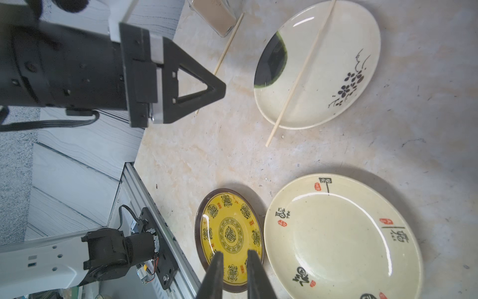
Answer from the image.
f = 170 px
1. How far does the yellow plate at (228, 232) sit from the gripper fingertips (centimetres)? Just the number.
20.9
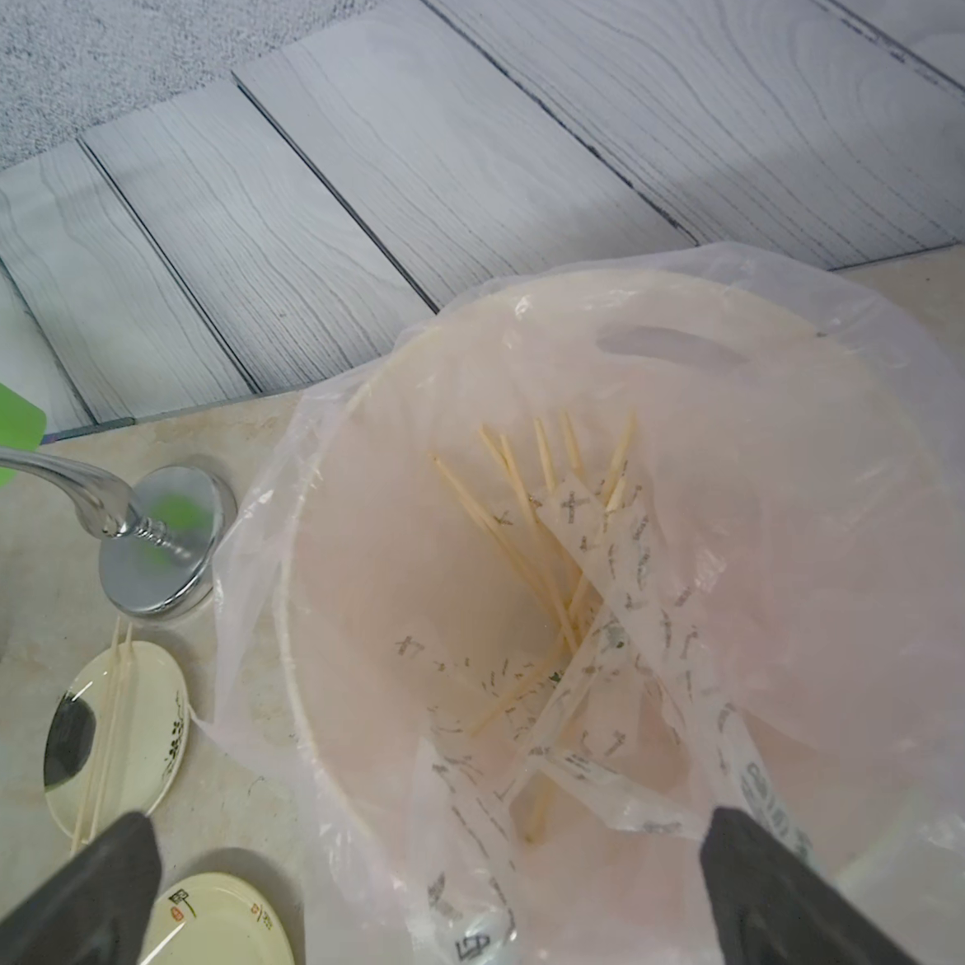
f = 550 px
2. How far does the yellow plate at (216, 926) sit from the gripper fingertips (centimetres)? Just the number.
41.9
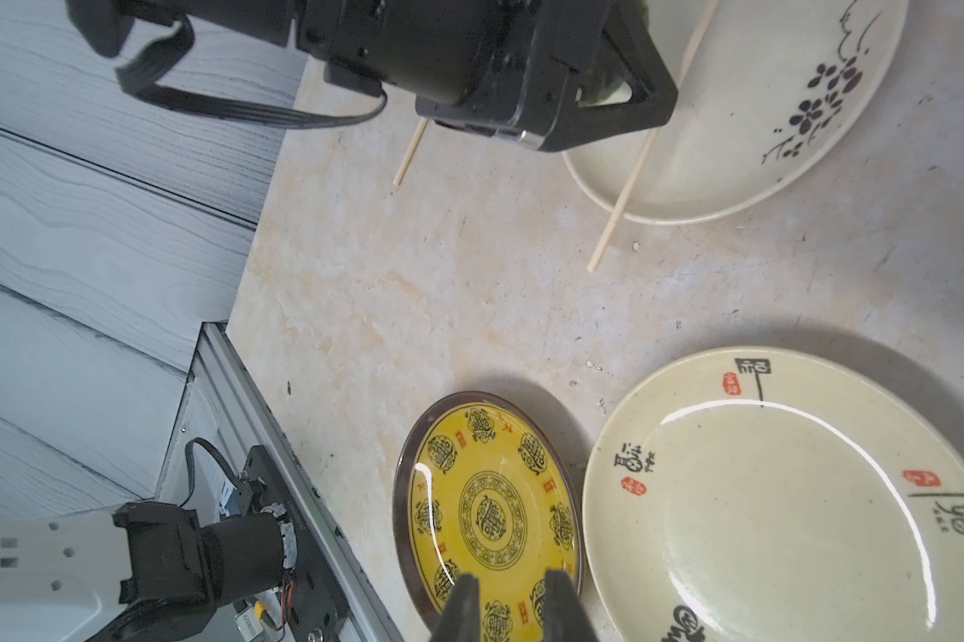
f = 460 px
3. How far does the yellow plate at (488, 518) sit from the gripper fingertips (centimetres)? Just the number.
20.3
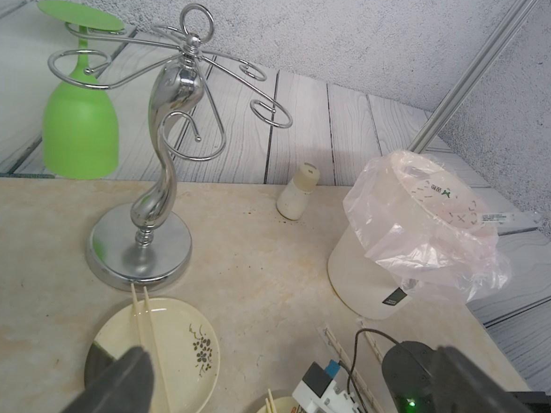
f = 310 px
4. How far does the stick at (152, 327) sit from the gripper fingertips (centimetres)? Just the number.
37.4
